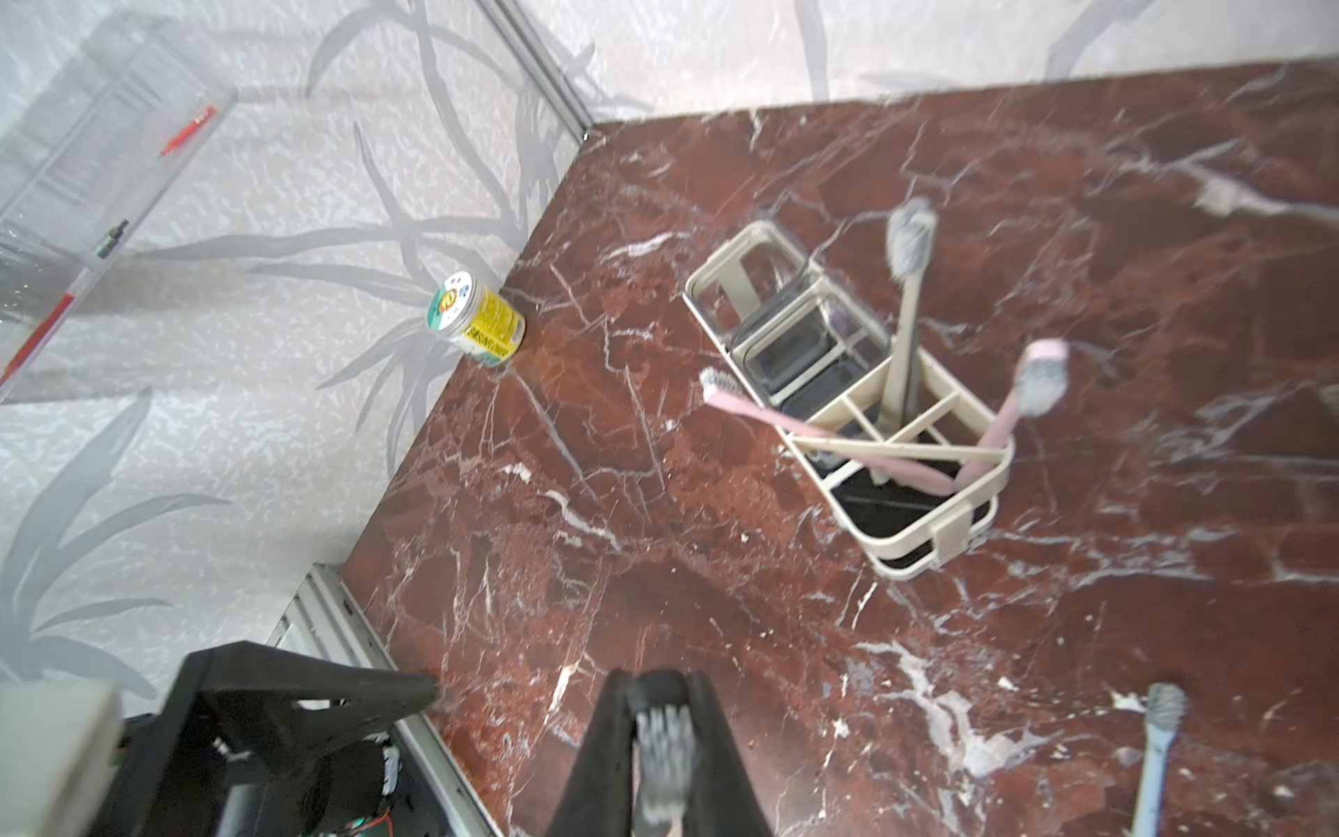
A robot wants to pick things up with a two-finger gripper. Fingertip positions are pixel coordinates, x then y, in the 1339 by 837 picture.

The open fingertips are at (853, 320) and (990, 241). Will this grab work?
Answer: Yes

